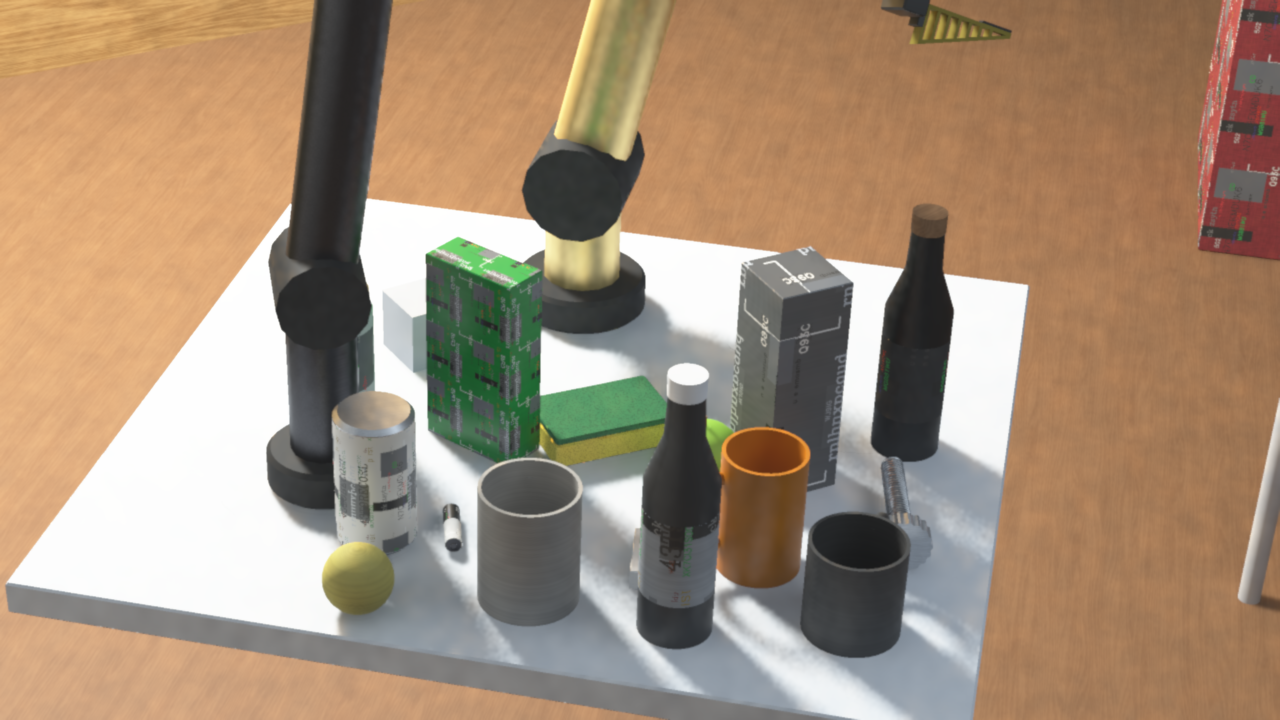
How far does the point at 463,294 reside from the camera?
193.6 centimetres

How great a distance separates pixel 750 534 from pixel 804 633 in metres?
0.090

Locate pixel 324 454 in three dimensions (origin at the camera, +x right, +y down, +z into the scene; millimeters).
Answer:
(-262, 79, 1921)

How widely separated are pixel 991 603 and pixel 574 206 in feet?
3.451

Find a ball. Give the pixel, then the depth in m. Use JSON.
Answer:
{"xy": [358, 578], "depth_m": 1.773}

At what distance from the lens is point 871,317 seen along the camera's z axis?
2.239 metres

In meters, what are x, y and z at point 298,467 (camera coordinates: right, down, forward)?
(-0.284, 0.089, 1.918)

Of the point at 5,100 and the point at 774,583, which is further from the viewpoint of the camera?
the point at 5,100

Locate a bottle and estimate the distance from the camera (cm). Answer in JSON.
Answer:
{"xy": [915, 346], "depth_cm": 196.2}

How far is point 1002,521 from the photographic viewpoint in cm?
309.0

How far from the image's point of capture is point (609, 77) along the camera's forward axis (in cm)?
207.3

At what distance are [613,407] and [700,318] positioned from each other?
0.230m

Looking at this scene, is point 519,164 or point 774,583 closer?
point 774,583

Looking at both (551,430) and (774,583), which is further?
(551,430)

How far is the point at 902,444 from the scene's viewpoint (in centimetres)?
201.4

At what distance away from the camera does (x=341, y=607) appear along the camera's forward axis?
178.5 centimetres

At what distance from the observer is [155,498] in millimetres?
1933

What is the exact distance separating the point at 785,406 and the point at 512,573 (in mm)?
287

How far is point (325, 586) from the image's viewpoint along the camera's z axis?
178.6 centimetres
